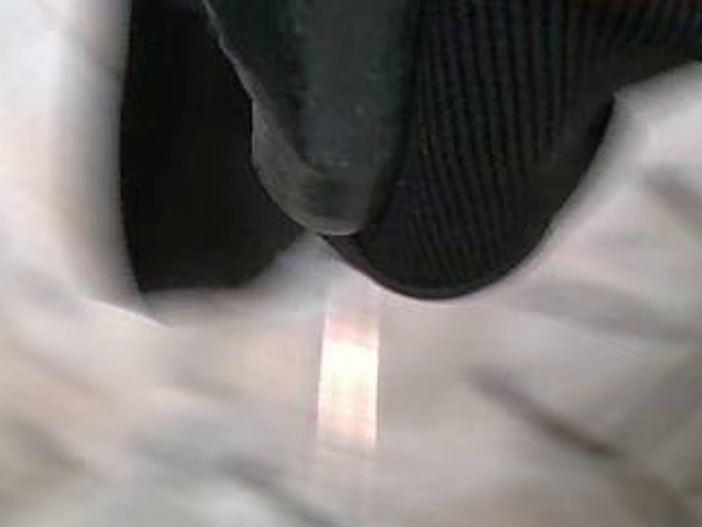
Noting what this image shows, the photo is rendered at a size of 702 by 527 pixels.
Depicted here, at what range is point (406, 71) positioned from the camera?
6.8 cm

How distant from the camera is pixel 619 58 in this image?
0.216 feet

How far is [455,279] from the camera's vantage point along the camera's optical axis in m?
0.096

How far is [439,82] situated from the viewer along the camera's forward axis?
0.223 feet

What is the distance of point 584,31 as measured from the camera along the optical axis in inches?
2.50

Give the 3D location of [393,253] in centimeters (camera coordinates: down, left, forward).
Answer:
(-0.1, -0.5, 9.4)

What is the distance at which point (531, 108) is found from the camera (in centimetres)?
6.9

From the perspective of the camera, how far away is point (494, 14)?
6.4cm

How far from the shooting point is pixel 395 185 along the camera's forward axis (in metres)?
0.080

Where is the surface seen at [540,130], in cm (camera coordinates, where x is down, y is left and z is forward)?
(-1.1, -1.5, 7.0)

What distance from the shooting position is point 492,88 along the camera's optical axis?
6.7cm
